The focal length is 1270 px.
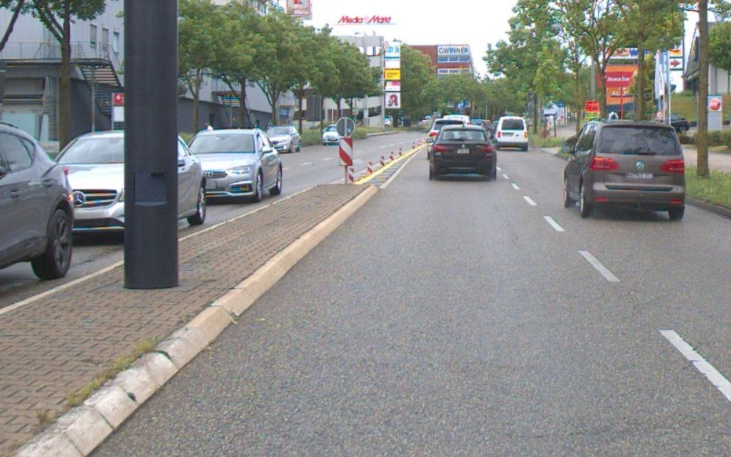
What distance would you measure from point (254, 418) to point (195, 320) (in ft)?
9.01

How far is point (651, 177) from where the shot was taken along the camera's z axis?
19846 mm

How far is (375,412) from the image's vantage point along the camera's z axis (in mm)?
6923

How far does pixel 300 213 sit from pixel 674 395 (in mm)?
13596

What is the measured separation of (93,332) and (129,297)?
1.58 metres

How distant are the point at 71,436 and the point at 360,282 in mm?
6626

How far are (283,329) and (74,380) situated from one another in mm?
2675

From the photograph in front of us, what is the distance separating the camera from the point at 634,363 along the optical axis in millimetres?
8249

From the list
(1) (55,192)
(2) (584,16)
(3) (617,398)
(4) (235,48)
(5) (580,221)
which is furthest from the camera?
(4) (235,48)

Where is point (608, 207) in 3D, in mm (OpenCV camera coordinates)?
(3899, -307, 20225)

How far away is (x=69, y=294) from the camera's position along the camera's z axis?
10818 millimetres

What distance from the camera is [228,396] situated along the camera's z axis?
7.38 metres

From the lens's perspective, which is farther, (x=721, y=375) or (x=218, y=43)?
(x=218, y=43)

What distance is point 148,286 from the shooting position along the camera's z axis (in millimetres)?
10908

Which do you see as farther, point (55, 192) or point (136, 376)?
point (55, 192)

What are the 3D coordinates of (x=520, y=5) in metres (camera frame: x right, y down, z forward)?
(5.99, -8.24, 48.57)

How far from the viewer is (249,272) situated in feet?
40.2

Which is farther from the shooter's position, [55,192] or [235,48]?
[235,48]

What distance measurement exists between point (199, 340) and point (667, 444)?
3.59 m

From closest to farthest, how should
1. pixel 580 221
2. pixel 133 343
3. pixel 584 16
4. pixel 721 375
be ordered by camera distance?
pixel 721 375
pixel 133 343
pixel 580 221
pixel 584 16

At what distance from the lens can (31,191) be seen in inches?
475

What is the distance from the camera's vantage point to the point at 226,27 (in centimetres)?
7281

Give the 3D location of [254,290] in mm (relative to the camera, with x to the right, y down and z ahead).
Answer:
(-945, 505, 11061)
